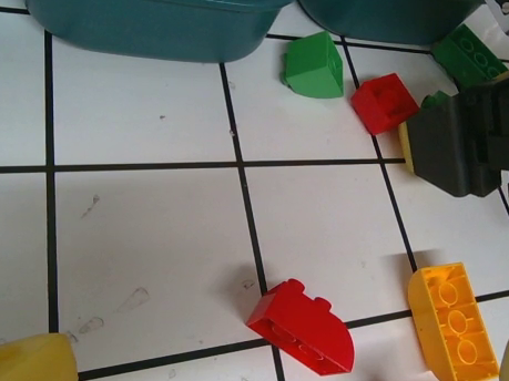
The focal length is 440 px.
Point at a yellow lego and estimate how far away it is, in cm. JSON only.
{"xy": [452, 336], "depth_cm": 24.1}
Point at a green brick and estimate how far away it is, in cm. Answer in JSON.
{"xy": [312, 73], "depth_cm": 27.4}
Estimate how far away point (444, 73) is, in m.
0.359
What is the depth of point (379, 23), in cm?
32.3
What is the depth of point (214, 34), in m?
0.245
